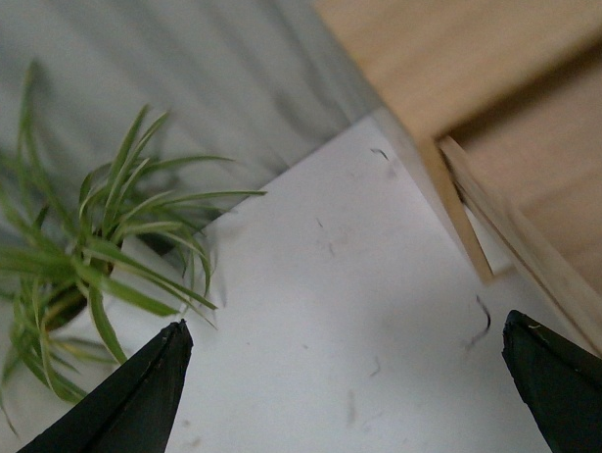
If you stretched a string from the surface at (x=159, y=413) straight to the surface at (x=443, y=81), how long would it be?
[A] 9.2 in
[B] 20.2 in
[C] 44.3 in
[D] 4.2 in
A
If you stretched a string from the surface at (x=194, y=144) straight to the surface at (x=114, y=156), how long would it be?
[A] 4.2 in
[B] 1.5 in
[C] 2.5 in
A
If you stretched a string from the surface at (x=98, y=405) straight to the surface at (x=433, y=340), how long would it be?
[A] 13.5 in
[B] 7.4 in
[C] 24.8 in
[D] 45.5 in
A
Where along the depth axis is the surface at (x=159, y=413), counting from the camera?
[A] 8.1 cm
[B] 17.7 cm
A
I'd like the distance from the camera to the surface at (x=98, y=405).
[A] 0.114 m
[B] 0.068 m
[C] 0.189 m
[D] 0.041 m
B
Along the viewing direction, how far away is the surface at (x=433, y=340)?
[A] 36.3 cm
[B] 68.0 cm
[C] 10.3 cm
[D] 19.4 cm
A
